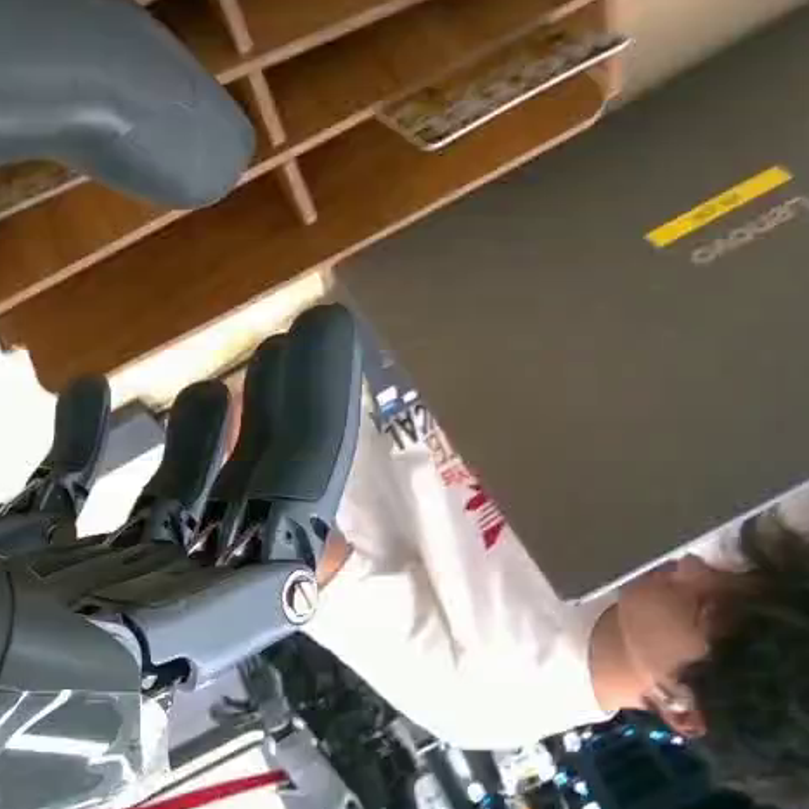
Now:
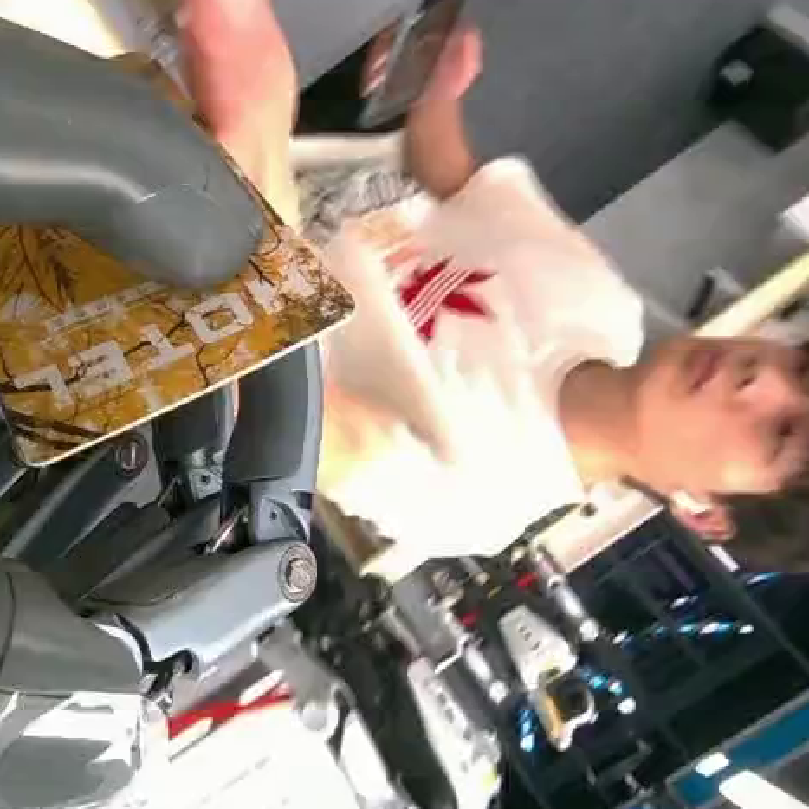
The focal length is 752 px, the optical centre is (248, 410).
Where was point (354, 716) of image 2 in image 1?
out of view
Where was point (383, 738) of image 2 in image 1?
out of view
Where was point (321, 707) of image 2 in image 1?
out of view
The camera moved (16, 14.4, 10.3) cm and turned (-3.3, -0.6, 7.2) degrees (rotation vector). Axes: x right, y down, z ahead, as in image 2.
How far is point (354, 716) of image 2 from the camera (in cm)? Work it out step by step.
Same point in image 1: out of view, so can't triangulate
Depth by eye ~ 169.2 cm
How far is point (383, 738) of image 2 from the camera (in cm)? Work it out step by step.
Same point in image 1: out of view, so can't triangulate
Depth by eye ~ 173.0 cm
